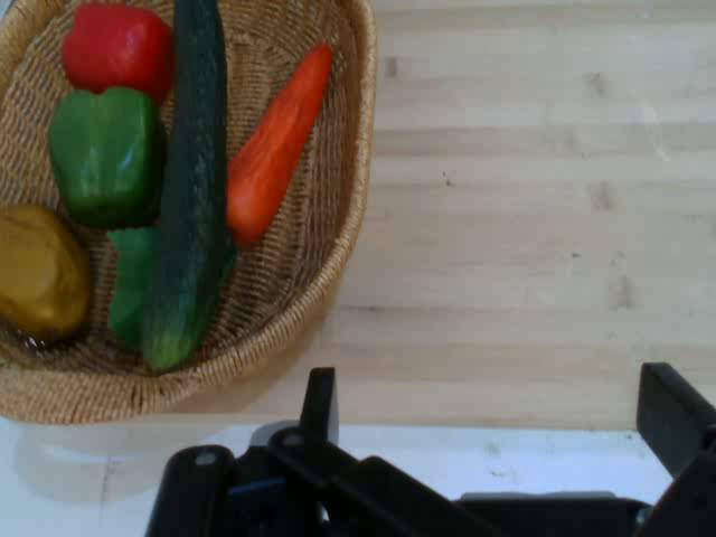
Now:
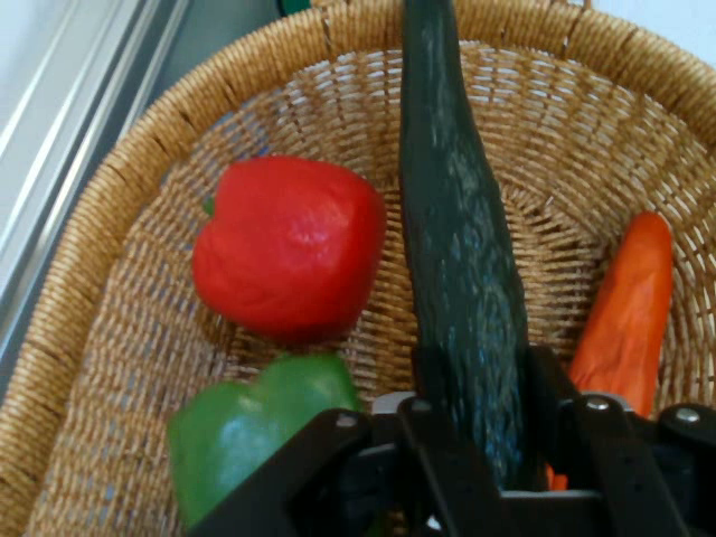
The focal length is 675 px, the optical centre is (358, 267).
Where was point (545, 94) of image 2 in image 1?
out of view
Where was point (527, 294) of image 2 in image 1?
[261, 90]
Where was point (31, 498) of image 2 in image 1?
out of view
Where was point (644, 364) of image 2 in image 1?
[303, 103]
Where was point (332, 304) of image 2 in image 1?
[139, 73]
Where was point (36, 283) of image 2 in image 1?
out of view
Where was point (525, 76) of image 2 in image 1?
out of view
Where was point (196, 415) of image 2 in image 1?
[63, 114]
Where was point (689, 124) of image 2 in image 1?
out of view
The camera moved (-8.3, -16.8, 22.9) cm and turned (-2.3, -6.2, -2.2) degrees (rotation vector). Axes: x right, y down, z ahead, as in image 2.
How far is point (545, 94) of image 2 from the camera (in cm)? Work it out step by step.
Same point in image 1: out of view, so can't triangulate
Estimated depth ≈ 28.3 cm
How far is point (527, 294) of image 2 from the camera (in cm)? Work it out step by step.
Same point in image 1: (261, 90)
Lens distortion: small
Without the rotation = (261, 90) rotated by (2.3, 6.2, 2.2) degrees = (341, 60)
Disparity in y = 60 - 294 = -234 px
Pixels from centre = 60 - 267 = -207 px
Depth = (focal length * move down - pixels from centre * move ahead) / disparity = (675 * (-16.8) - (-207) * 22.9) / (-234) = (-11340 - (-4740.3)) / (-234) = -6599.7 / (-234) = 28.2 cm
